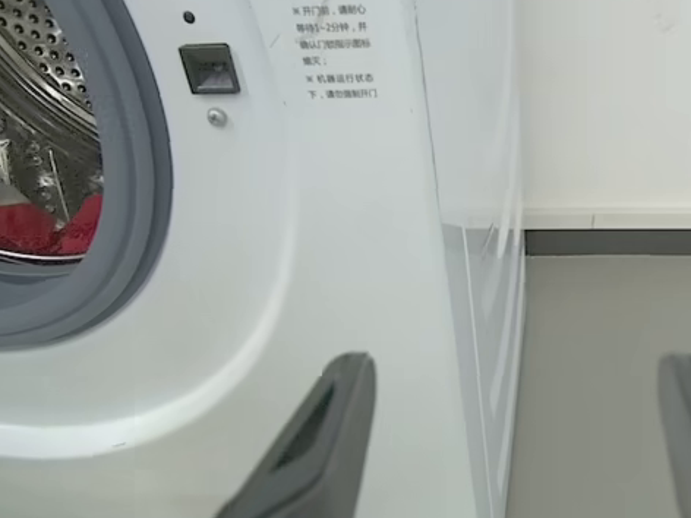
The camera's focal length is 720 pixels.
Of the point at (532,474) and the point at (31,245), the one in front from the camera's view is the point at (31,245).
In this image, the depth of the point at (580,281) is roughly 96.8 cm.
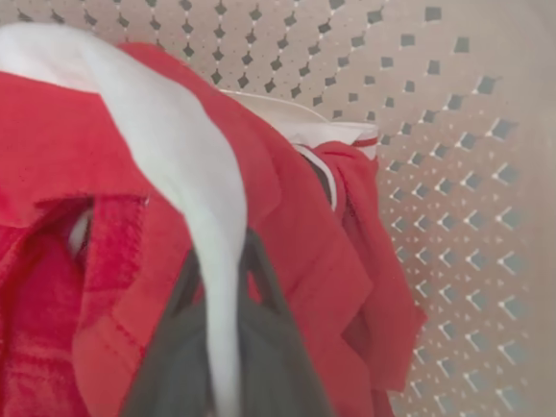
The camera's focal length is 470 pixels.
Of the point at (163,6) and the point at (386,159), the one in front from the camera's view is the point at (163,6).
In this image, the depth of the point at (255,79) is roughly 19.5 cm.
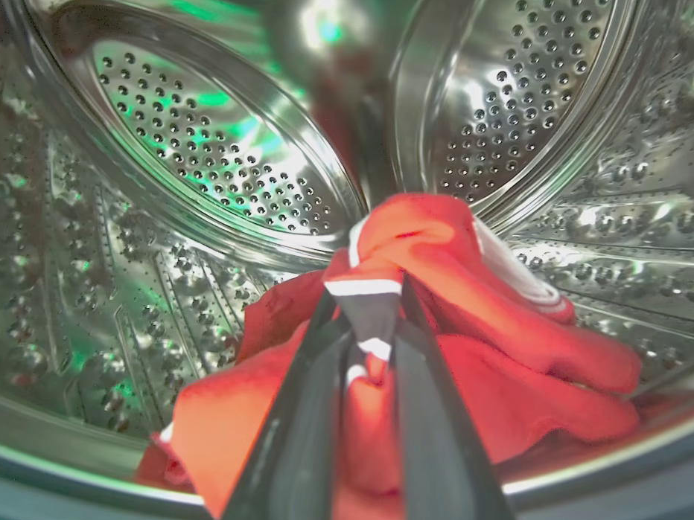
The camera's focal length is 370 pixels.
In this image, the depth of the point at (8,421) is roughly 14.9 cm.
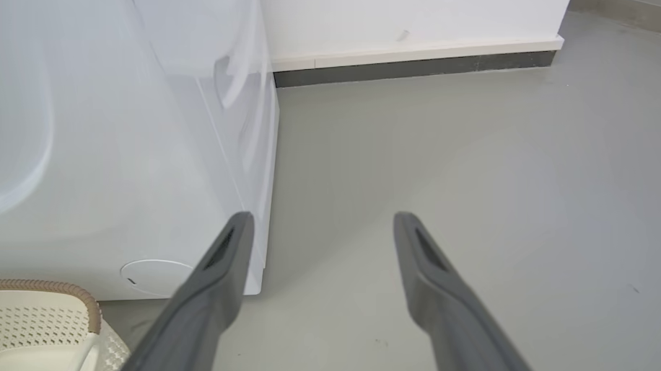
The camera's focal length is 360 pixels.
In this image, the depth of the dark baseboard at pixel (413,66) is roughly 90.0 cm.
